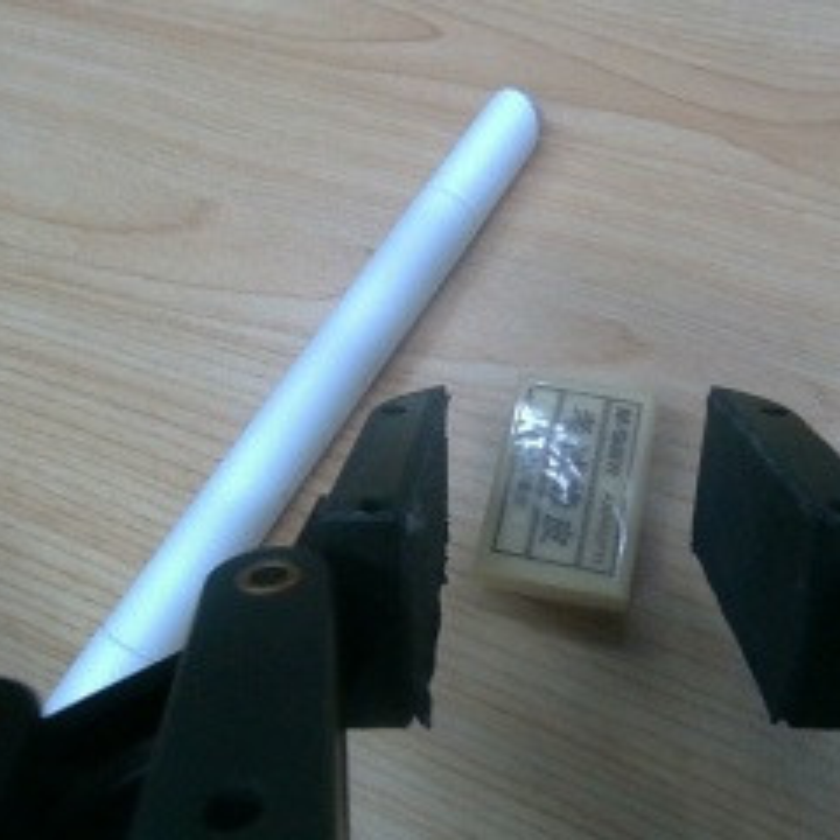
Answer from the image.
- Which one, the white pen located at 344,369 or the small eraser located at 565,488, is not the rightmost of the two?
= the white pen
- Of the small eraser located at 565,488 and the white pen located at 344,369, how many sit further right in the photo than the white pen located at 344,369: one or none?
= one
